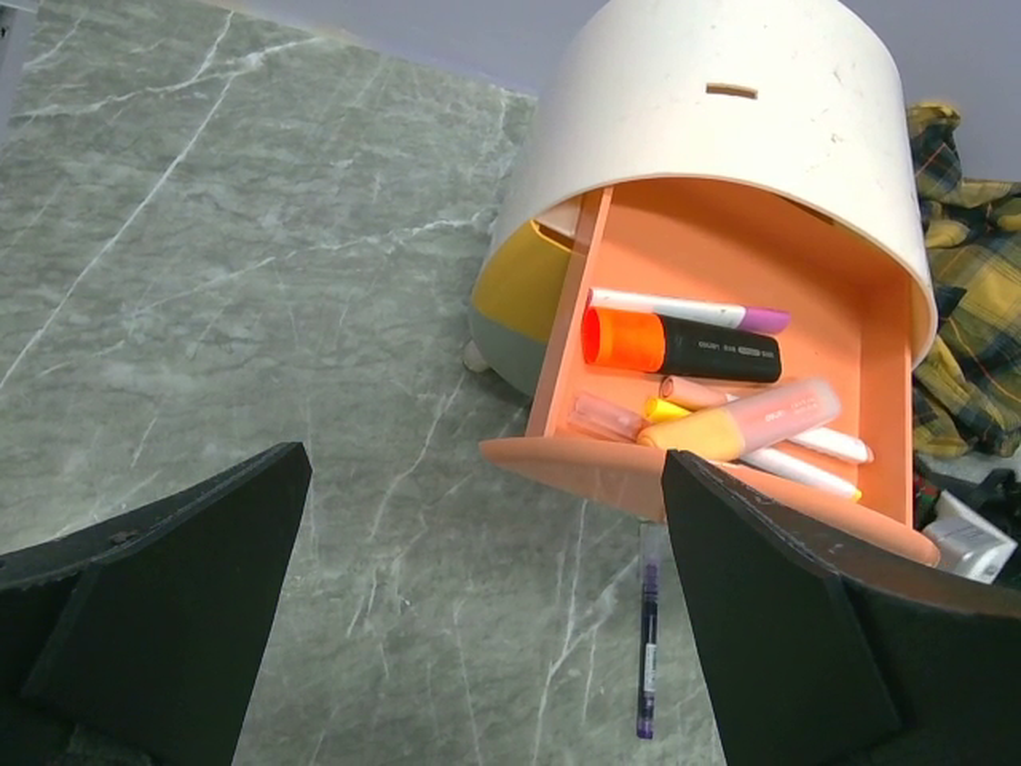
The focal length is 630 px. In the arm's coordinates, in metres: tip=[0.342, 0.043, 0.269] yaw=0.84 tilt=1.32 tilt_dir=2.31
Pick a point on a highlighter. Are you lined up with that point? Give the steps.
Highlighter: pixel (632, 342)
Where the gripper would land if it went straight down: (330, 580)
Gap right in the image ~ 0.090 m
Gap up in the image ~ 0.083 m
Image right, in the arm's axes = (cos(yaw), sin(yaw)) = (cos(0.84), sin(0.84)) = (0.667, 0.745)
Image up, in the arm's axes = (-sin(yaw), cos(yaw)) = (-0.745, 0.667)
Move = gap right * image right + gap up * image up = 0.090 * (0.667, 0.745) + 0.083 * (-0.745, 0.667) = (-0.002, 0.122) m
Target = tip + move = (0.342, 0.043) + (-0.002, 0.122) = (0.340, 0.165) m
Length of the move = sqrt((-0.002)**2 + 0.122**2) = 0.122 m
Lined up (within 0.02 m)? 0.122 >= 0.02, so no
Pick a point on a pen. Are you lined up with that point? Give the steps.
Pen: pixel (650, 535)
Where the gripper would land if it went straight down: (330, 580)
Gap right in the image ~ 0.226 m
Gap up in the image ~ 0.046 m
Image right, in the arm's axes = (cos(yaw), sin(yaw)) = (cos(0.84), sin(0.84)) = (0.667, 0.745)
Image up, in the arm's axes = (-sin(yaw), cos(yaw)) = (-0.745, 0.667)
Move = gap right * image right + gap up * image up = 0.226 * (0.667, 0.745) + 0.046 * (-0.745, 0.667) = (0.116, 0.199) m
Target = tip + move = (0.342, 0.043) + (0.116, 0.199) = (0.458, 0.242) m
Length of the move = sqrt(0.116**2 + 0.199**2) = 0.230 m
Lined up (within 0.02 m)? 0.230 >= 0.02, so no
